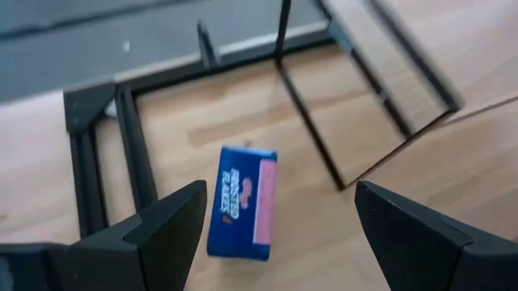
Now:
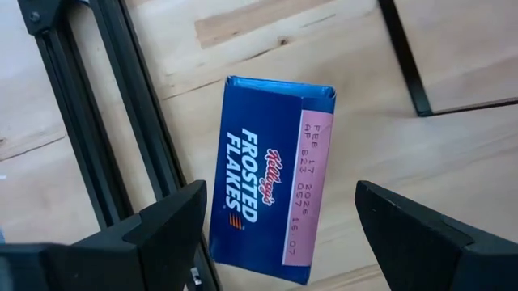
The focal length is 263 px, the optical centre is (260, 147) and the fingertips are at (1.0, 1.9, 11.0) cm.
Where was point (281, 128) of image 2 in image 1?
[251, 170]
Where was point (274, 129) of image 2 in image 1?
[247, 168]
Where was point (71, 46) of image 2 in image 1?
[93, 144]
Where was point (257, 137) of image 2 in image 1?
[239, 173]
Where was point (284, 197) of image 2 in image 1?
[253, 203]
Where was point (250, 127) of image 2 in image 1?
[235, 167]
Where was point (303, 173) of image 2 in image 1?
[263, 190]
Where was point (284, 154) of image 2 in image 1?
[253, 184]
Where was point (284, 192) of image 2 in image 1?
[253, 200]
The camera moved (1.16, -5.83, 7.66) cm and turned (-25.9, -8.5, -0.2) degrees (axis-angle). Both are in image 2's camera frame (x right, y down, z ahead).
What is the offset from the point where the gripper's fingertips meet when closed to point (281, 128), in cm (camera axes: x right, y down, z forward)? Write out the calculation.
Match in image 1: (251, 170)
Lens distortion: small
With the camera's turn undone = (251, 170) rotated by (25.9, 8.5, 0.2) degrees = (292, 46)
Parallax in y = 46 - 128 = -82 px
Pixels from centre = 46 - 147 = -101 px
Depth = (focal length × move down - pixels from centre × move ahead) / parallax = (263 × (-5.83) - (-101) × 7.66) / (-82) = (-1533.29 - (-773.66)) / (-82) = -759.63 / (-82) = 9.3 cm
Right of the camera = (x - centre x) × depth / focal length = (281 - 260) × 9.3 / 263 = 0.7 cm
Down from the camera = (y - centre y) × depth / focal length = (128 - 147) × 9.3 / 263 = -0.7 cm
Offset = (right, down, depth) - fingertips = (0.7, -0.7, 9.3) - (1.0, 1.9, 11.0) = (-0.3, -2.6, -1.7) cm
If I closed now, would that point be between the fingertips? no
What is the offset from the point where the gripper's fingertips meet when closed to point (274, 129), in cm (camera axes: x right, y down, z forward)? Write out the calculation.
Match in image 1: (247, 168)
Lens distortion: small
With the camera's turn undone = (247, 168) rotated by (25.9, 8.5, 0.2) degrees = (287, 44)
Parallax in y = 44 - 129 = -85 px
Pixels from centre = 44 - 147 = -103 px
Depth = (focal length × move down - pixels from centre × move ahead) / parallax = (263 × (-5.83) - (-103) × 7.66) / (-85) = (-1533.29 - (-788.98)) / (-85) = -744.31 / (-85) = 8.8 cm
Right of the camera = (x - centre x) × depth / focal length = (274 - 260) × 8.8 / 263 = 0.5 cm
Down from the camera = (y - centre y) × depth / focal length = (129 - 147) × 8.8 / 263 = -0.6 cm
Offset = (right, down, depth) - fingertips = (0.5, -0.6, 8.8) - (1.0, 1.9, 11.0) = (-0.5, -2.5, -2.2) cm
If I closed now, would that point be between the fingertips? no
